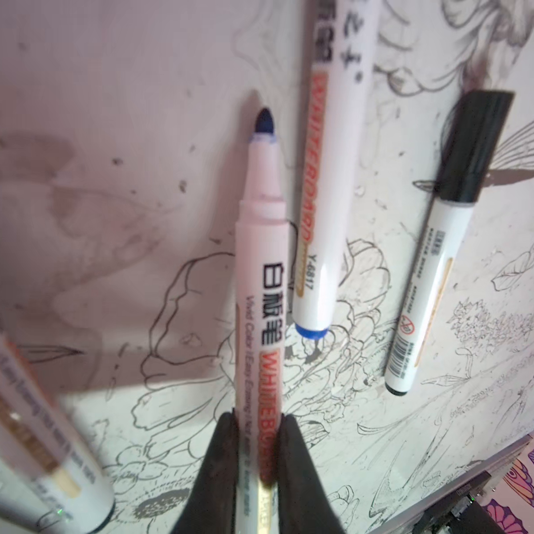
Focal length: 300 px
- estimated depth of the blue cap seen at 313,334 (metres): 0.102
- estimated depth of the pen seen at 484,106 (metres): 0.096
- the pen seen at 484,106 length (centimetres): 13.2
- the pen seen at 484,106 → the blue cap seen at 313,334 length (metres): 0.088
